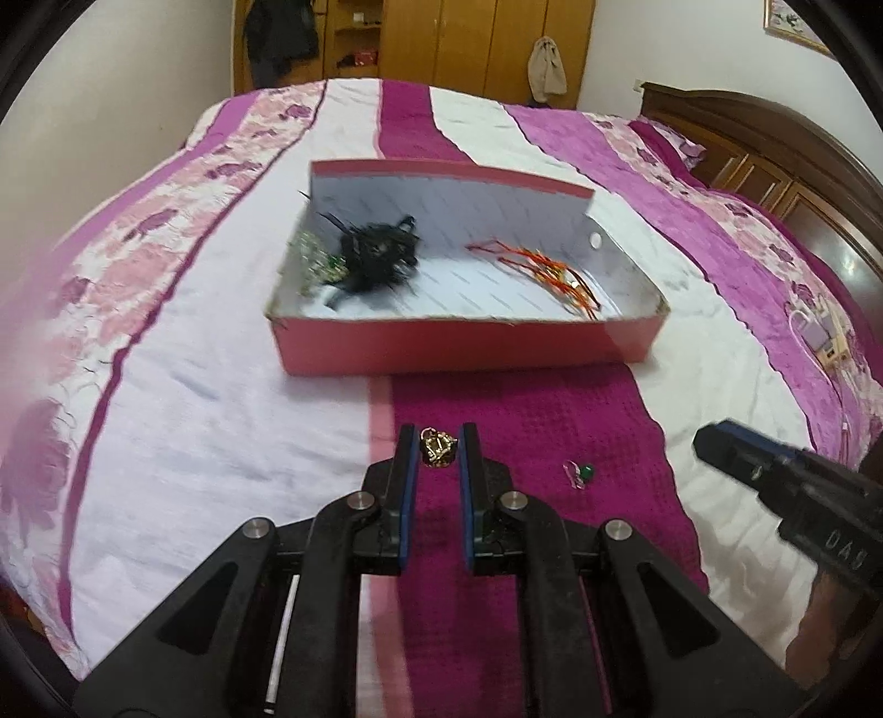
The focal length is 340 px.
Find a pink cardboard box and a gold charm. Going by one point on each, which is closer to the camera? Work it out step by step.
Pink cardboard box: at (424, 322), depth ~ 16.8 cm
Gold charm: at (436, 444), depth ~ 12.2 cm
Depths: 12.2 < 16.8
Answer: gold charm
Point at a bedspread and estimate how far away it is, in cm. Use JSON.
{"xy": [158, 425], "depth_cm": 14.8}
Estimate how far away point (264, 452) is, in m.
0.153
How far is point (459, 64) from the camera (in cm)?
177.5
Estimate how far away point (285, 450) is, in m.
0.156
